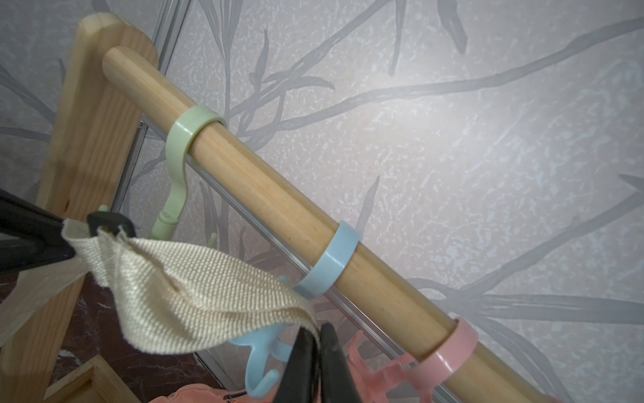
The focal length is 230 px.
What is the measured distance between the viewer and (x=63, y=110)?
162 mm

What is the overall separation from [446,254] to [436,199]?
0.09 metres

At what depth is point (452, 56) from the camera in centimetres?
34.8

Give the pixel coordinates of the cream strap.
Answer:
(195, 286)

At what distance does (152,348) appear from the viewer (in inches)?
2.84

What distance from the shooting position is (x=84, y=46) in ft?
0.49

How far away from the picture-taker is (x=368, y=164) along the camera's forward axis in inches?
16.34

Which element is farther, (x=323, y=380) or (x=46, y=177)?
(x=46, y=177)

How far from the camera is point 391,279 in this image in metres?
0.12

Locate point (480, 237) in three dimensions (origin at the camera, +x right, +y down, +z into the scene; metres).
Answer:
(0.269, 0.052, 0.365)

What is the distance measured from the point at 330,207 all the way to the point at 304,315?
365 mm

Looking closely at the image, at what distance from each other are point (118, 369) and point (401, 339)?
2.036 ft

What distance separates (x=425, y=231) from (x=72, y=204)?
45.1 centimetres

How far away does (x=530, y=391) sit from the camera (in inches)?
4.43

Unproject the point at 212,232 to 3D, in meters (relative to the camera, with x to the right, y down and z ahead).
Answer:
(-0.253, 0.069, 0.563)

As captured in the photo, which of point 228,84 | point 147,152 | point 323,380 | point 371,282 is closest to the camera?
point 323,380

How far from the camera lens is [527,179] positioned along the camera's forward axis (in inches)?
13.19

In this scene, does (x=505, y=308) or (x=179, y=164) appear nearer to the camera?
(x=179, y=164)
